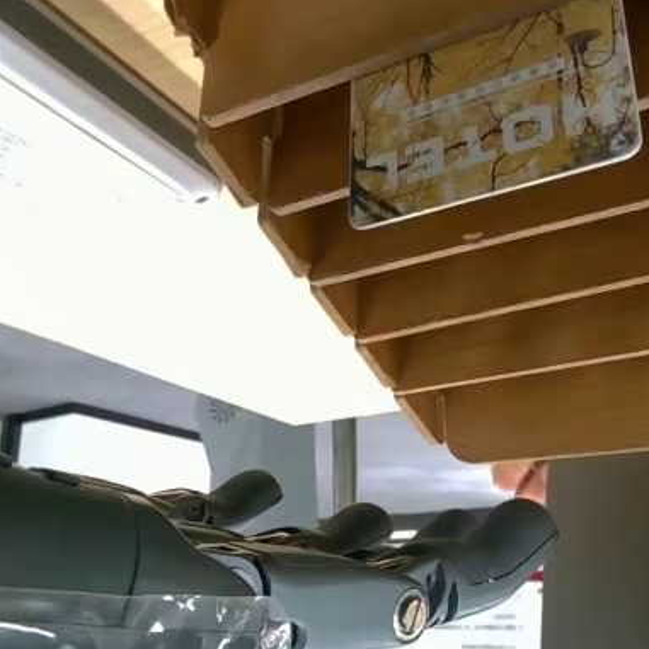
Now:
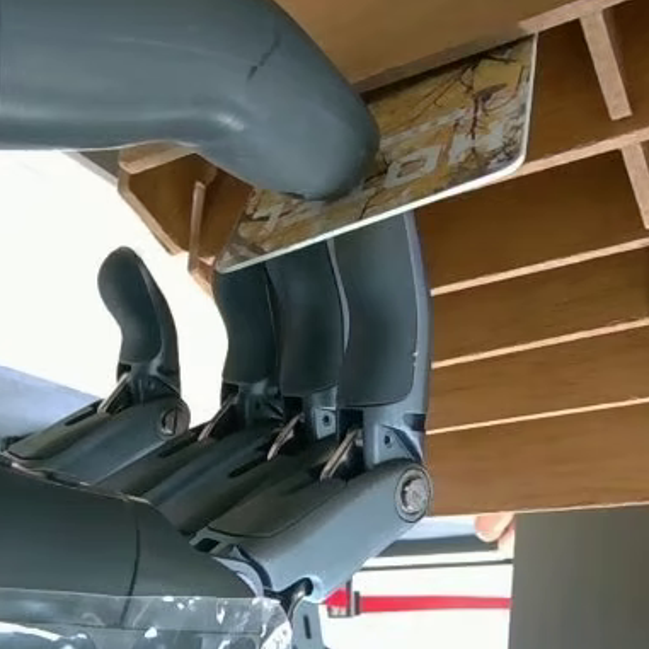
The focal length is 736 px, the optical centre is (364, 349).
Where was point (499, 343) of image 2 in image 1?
[557, 290]
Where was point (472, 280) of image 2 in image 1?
[541, 227]
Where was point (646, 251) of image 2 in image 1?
out of view
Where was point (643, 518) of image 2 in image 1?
out of view
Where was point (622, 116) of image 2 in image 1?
out of view
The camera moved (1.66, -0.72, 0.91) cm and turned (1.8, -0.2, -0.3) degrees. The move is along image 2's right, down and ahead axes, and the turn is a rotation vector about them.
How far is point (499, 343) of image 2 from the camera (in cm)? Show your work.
Same point in image 1: (557, 290)
Lens distortion: small
Without the rotation = (557, 290) rotated by (-1.8, 0.2, 0.3) degrees = (560, 314)
Disparity in x = 560 − 499 = 61 px
Pixels from centre = 560 − 364 = 196 px
Depth = (focal length × move right − pixels from centre × move ahead) ÷ disparity = (736 × 1.66 − 196 × 0.91) ÷ 61 = (1221.76 − 178.36) ÷ 61 = 1043.4 ÷ 61 = 17.1 cm
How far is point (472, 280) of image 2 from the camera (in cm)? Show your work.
Same point in image 1: (541, 227)
Lens distortion: small
Without the rotation = (541, 227) rotated by (-1.8, 0.2, 0.3) degrees = (543, 251)
Disparity in x = 543 − 472 = 71 px
Pixels from centre = 543 − 364 = 179 px
Depth = (focal length × move right − pixels from centre × move ahead) ÷ disparity = (736 × 1.66 − 179 × 0.91) ÷ 71 = (1221.76 − 162.89) ÷ 71 = 1058.87 ÷ 71 = 14.9 cm
